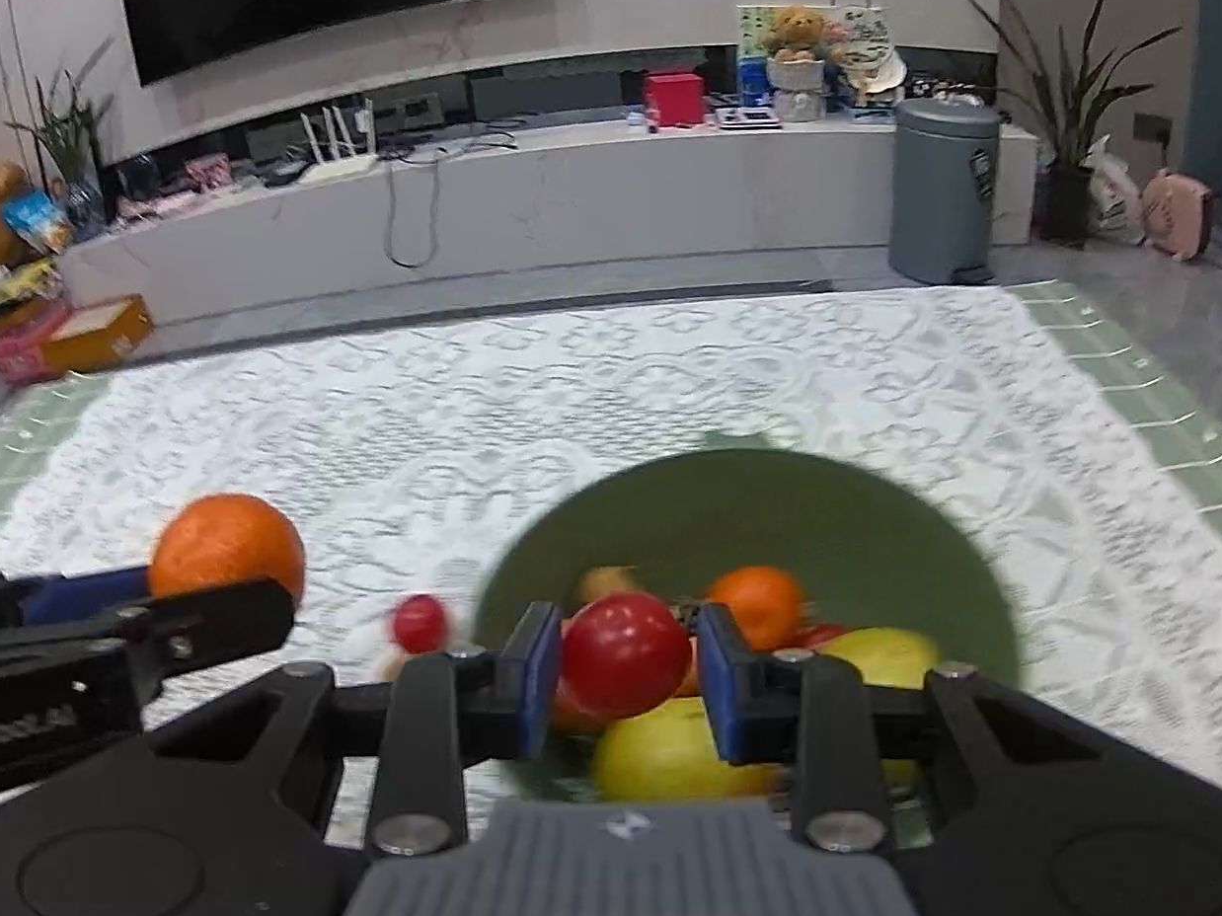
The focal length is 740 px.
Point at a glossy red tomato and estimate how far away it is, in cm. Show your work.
Position in the image: (628, 651)
Endpoints: (589, 605), (656, 706)
Apparent size = sqrt((656 - 589)^2 + (706 - 605)^2) = 121 px
True size ≈ 2.4 cm
Depth = focal length * true size / apparent size = 740 * 2.4 / 121 = 14.7 cm
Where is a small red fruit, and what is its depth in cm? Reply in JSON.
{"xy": [420, 625], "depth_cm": 33.8}
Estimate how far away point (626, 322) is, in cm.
62.0
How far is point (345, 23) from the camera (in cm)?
157.9
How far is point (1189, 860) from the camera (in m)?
0.043
